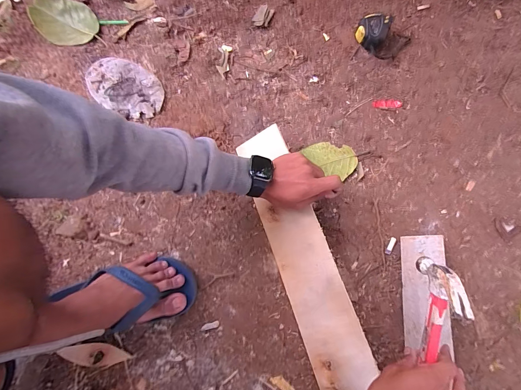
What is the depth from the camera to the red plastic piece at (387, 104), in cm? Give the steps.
Opposite edges: (372, 104), (402, 104)
Actual span across the line of sight ≈ 6.5 cm
Span in pixels = 402 − 372 = 30 px
Focal length ≈ 290 px
Depth = focal length × actual span / span in pixels = 290 × 6.5 / 30 = 62.8 cm
